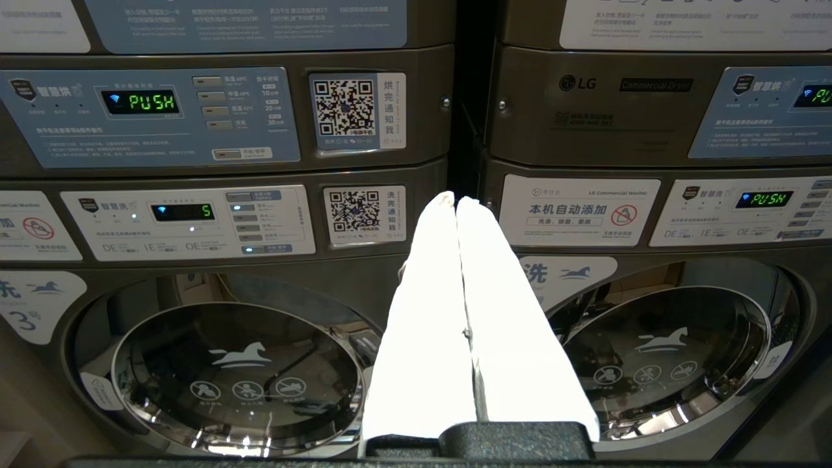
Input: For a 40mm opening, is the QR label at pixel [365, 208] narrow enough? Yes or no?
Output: No
